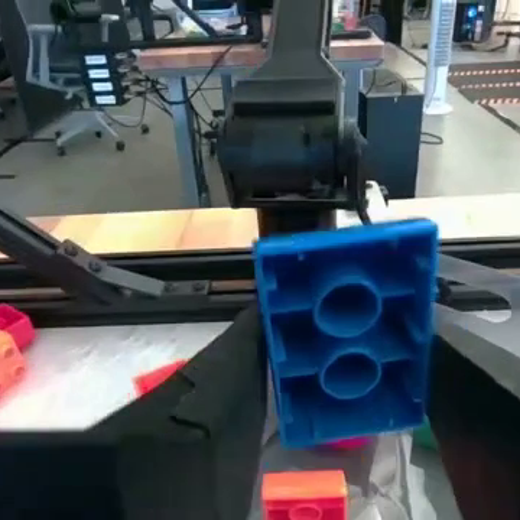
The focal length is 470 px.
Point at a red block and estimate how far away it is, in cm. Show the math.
Location: (306, 496)
Edge pixels: (262, 494), (347, 494)
Size in pixels = 347 - 262 = 85 px
Actual size ≈ 3.2 cm
Distance from the camera = focal length * actual size / size in pixels = 470 * 3.2 / 85 = 17.7 cm
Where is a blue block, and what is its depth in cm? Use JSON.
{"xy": [348, 347], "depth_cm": 9.1}
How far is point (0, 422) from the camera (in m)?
0.273
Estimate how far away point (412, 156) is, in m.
1.945
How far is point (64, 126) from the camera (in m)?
3.222
